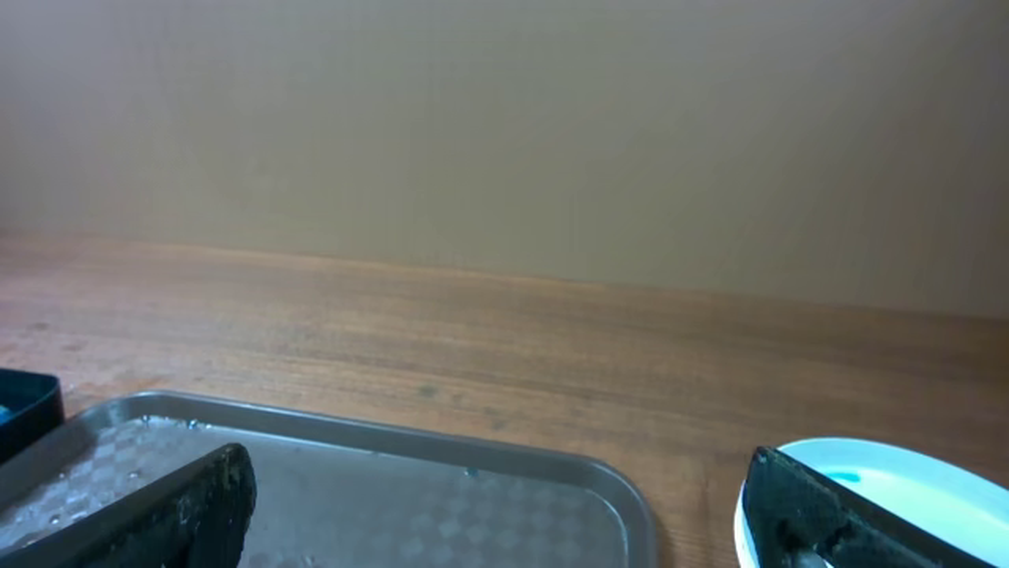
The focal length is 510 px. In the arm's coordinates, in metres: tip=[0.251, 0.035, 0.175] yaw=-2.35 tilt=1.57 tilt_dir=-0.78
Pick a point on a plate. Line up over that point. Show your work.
Plate: pixel (930, 491)
Spot straight below the gripper: below the image
Offset right in the image ≈ 0.267 m
Offset up in the image ≈ 0.161 m
Image right, in the arm's axes = (cos(yaw), sin(yaw)) = (cos(-2.35), sin(-2.35)) = (-0.703, -0.711)
Image up, in the arm's axes = (-sin(yaw), cos(yaw)) = (0.711, -0.703)
Move = offset right × image right + offset up × image up = 0.267 × (-0.703, -0.711) + 0.161 × (0.711, -0.703) = (-0.073, -0.303) m
Goal = tip + move = (0.251, 0.035) + (-0.073, -0.303) = (0.178, -0.268) m
Distance to move = √((-0.073)² + (-0.303)²) = 0.312 m
Lined up before the move (within 0.02 m)? 0.312 ≥ 0.02, so no
